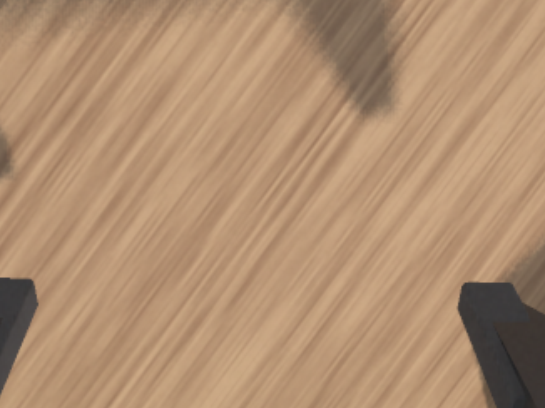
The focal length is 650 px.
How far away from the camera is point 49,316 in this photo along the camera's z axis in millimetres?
154

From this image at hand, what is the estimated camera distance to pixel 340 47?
15.1 cm

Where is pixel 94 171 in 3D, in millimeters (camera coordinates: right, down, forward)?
(-41, -7, 148)

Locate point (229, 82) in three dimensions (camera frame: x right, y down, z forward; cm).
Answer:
(-1.0, -2.8, 14.9)

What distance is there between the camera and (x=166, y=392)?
16.4 centimetres

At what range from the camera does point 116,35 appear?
0.142 metres

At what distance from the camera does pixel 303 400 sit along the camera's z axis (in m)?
0.171

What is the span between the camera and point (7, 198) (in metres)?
0.146

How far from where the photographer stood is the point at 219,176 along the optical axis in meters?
0.154

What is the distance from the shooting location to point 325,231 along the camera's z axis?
0.161m

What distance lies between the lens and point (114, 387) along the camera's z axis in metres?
0.161
